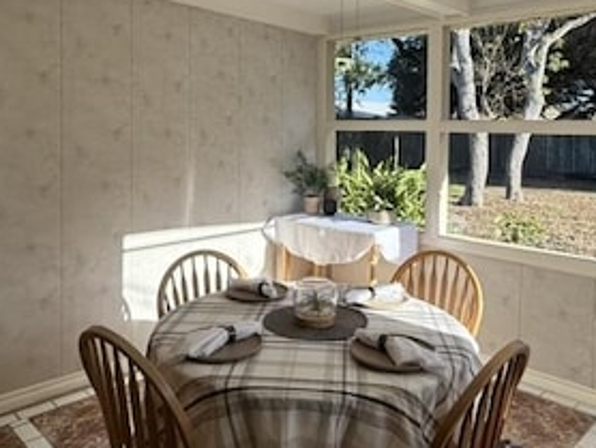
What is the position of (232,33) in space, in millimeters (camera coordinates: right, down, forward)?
(-467, -1379, 3778)

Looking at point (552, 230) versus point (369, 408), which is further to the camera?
point (552, 230)

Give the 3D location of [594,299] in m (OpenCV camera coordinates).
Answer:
(1.70, 0.40, 3.24)

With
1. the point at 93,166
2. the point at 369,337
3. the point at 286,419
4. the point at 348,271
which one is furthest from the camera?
the point at 348,271

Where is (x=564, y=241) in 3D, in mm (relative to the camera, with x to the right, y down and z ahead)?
(1645, 81, 3433)

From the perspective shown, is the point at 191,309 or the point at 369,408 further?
the point at 191,309

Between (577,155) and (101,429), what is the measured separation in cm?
306

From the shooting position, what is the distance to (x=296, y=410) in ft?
5.32

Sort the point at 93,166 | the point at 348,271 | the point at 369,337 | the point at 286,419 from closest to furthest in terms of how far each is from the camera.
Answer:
the point at 286,419 → the point at 369,337 → the point at 93,166 → the point at 348,271

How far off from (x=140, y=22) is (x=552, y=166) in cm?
272

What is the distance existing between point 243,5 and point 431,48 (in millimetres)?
1398

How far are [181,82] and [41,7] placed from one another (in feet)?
3.16

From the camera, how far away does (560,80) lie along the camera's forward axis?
3.30 metres

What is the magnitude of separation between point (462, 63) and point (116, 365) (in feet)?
10.2

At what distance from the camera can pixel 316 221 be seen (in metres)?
3.90

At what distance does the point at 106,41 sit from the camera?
3.12 meters

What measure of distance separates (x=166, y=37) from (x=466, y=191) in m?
2.29

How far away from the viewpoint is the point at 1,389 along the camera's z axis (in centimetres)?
304

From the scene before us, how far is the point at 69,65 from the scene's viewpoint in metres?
3.00

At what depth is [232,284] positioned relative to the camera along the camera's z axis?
2581 millimetres

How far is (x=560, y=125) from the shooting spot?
3287 millimetres

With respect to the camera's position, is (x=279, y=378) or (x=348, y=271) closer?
(x=279, y=378)

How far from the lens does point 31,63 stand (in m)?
2.84
